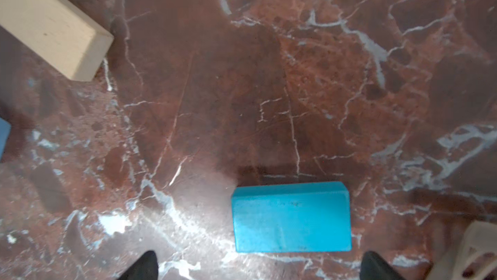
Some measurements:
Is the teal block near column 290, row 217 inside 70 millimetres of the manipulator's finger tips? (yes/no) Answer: Yes
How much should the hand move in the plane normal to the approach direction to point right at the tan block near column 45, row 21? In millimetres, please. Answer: It's 113 millimetres to the left and 80 millimetres up.
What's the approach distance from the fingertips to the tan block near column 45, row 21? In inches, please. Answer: Looks like 2.7 inches.
